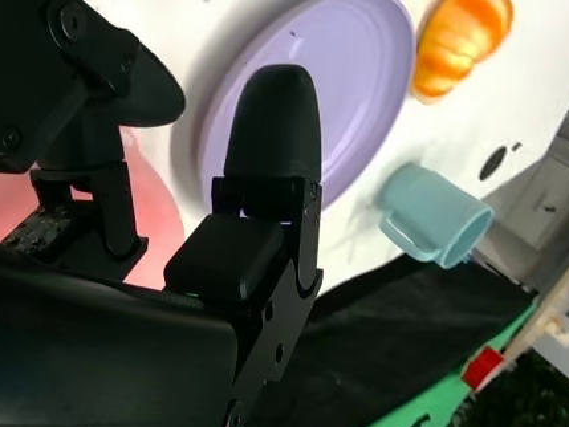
Point (19, 39) sits 73 mm from the camera.
Point (568, 4) sits 604 mm from the camera.
Point (239, 169) sits 128 mm from the camera.
Point (523, 44) sits 584 mm from the camera.
Point (373, 267) sits 708 mm from the camera.
Point (268, 235) sits 116 mm from the camera.
